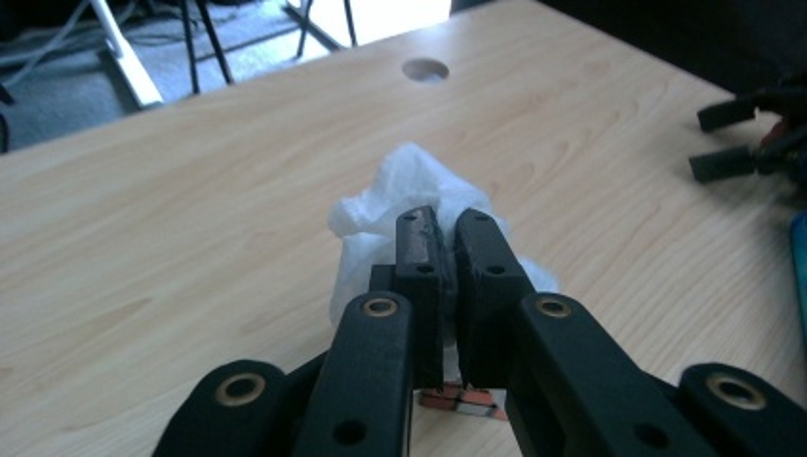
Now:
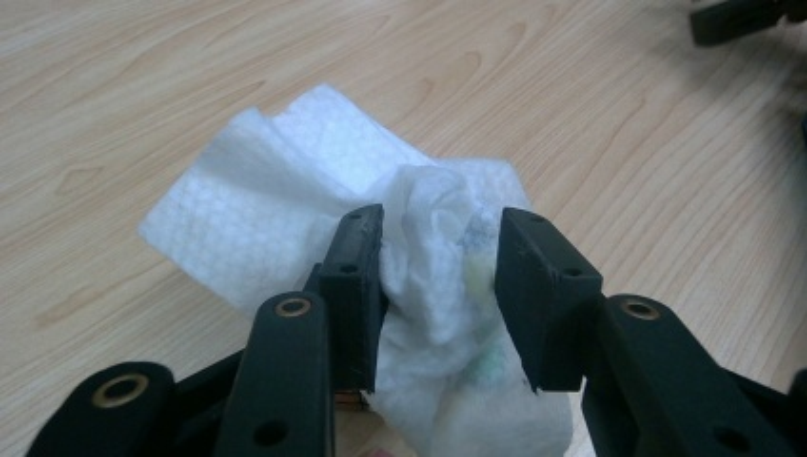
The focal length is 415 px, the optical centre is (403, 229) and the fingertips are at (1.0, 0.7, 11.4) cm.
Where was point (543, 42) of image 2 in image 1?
[581, 158]
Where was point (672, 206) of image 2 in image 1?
[679, 288]
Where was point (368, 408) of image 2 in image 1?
[458, 406]
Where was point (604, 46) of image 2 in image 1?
[629, 163]
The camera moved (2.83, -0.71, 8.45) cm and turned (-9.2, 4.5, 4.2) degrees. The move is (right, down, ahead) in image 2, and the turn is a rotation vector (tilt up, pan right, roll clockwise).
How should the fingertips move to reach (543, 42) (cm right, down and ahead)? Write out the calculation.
Same point in image 1: (581, 158)
Lens distortion: small
Without the rotation = (581, 158) rotated by (9.2, -4.5, -4.2) degrees = (542, 78)
Shift in y = 78 - 42 = 36 px
Pixels from centre = 78 - 229 = -151 px
Depth = (focal length * move down - pixels from centre * move ahead) / shift = (415 * (-0.71) - (-151) * 8.45) / 36 = (-294.65 - (-1275.95)) / 36 = 981.3 / 36 = 27.3 cm
Right of the camera = (x - centre x) * depth / focal length = (543 - 403) * 27.3 / 415 = 9.2 cm
Down from the camera = (y - centre y) * depth / focal length = (42 - 229) * 27.3 / 415 = -12.3 cm
Offset = (right, down, depth) - fingertips = (9.2, -12.3, 27.3) - (1.0, 0.7, 11.4) = (8.2, -13.0, 15.9) cm
If I closed now, would that point be between the fingertips? no
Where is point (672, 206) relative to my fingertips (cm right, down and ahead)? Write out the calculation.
Same point in image 1: (679, 288)
Lens distortion: small
Without the rotation = (679, 288) rotated by (9.2, -4.5, -4.2) degrees = (634, 202)
Shift in x = 634 - 672 = -38 px
Pixels from centre = 634 - 403 = 231 px
Depth = (focal length * move right - pixels from centre * move ahead) / shift = (415 * 2.83 - 231 * 8.45) / (-38) = (1174.45 - 1951.95) / (-38) = -777.5 / (-38) = 20.5 cm
Right of the camera = (x - centre x) * depth / focal length = (672 - 403) * 20.5 / 415 = 13.3 cm
Down from the camera = (y - centre y) * depth / focal length = (206 - 229) * 20.5 / 415 = -1.1 cm
Offset = (right, down, depth) - fingertips = (13.3, -1.1, 20.5) - (1.0, 0.7, 11.4) = (12.3, -1.8, 9.1) cm
If I closed now, would that point be between the fingertips? no
